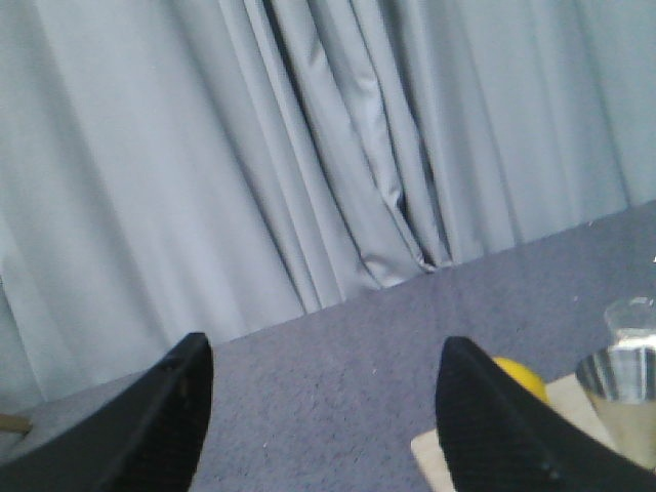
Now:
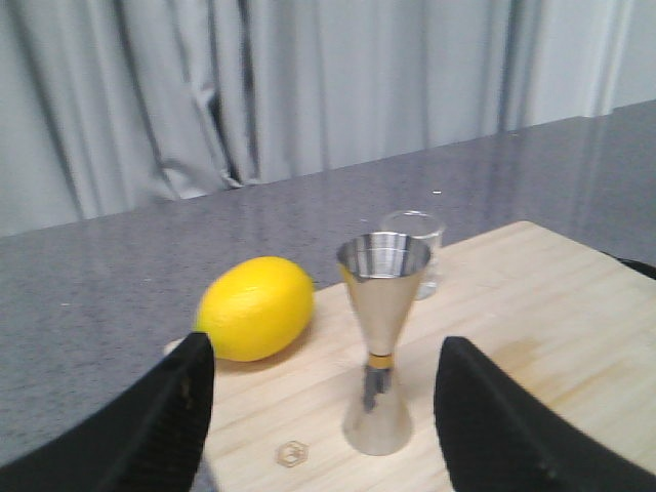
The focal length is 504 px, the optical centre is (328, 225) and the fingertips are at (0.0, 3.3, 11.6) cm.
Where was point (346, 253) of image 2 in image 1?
[584, 371]
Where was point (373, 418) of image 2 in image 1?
out of view
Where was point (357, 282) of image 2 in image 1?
[600, 399]
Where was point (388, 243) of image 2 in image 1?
[628, 358]
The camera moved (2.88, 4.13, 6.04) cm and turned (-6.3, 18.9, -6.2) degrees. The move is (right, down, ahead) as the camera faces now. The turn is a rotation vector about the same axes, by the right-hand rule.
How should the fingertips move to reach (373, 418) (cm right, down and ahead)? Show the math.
Same point in image 1: out of view, so can't triangulate
Depth by eye ≈ 28.5 cm
Right of the camera = (x - centre x) * depth / focal length = (373 - 328) * 28.5 / 504 = 2.5 cm
Down from the camera = (y - centre y) * depth / focal length = (418 - 225) * 28.5 / 504 = 10.9 cm
Offset = (right, down, depth) - fingertips = (2.5, 10.9, 28.5) - (0.0, 3.3, 11.6) = (2.5, 7.6, 16.9) cm
Between the fingers? no
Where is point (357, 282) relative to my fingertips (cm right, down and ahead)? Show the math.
Same point in image 1: (600, 399)
Lens distortion: small
With the camera's turn undone = (600, 399) rotated by (6.3, -18.9, 6.2) degrees = (393, 341)
Shift in y = 341 - 282 = 59 px
Pixels from centre = 341 - 225 = 116 px
Depth = (focal length * move down - pixels from centre * move ahead) / shift = (504 * 4.13 - 116 * 6.04) / 59 = (2081.52 - 700.64) / 59 = 1380.88 / 59 = 23.4 cm
Right of the camera = (x - centre x) * depth / focal length = (357 - 328) * 23.4 / 504 = 1.3 cm
Down from the camera = (y - centre y) * depth / focal length = (282 - 225) * 23.4 / 504 = 2.6 cm
Offset = (right, down, depth) - fingertips = (1.3, 2.6, 23.4) - (0.0, 3.3, 11.6) = (1.3, -0.7, 11.8) cm
Between the fingers? no
